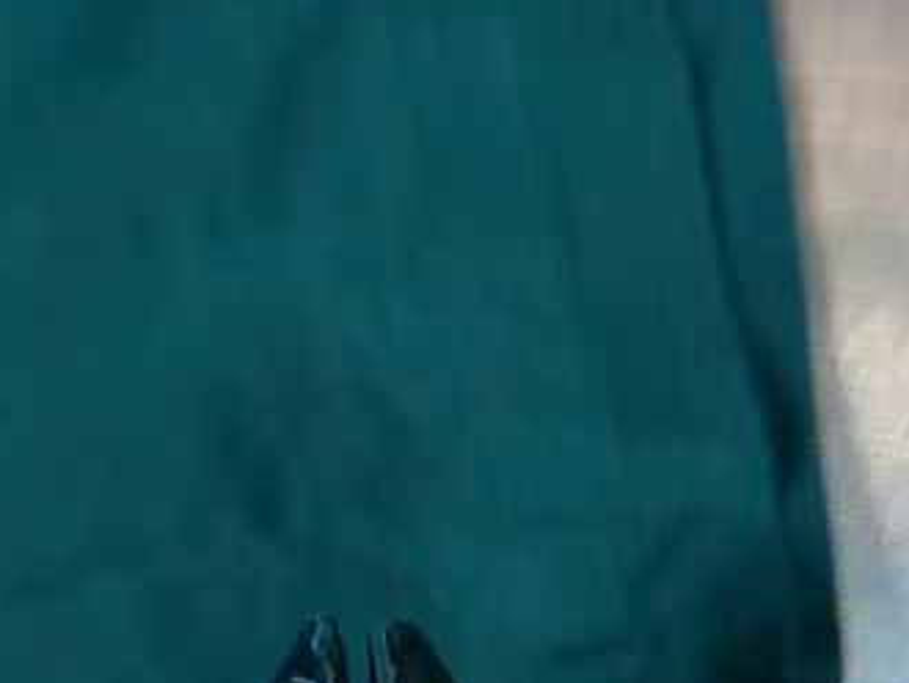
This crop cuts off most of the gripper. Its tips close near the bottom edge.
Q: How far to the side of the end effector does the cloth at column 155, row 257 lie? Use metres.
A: left by 0.052
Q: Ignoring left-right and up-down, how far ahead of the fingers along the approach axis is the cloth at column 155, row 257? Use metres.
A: 0.125
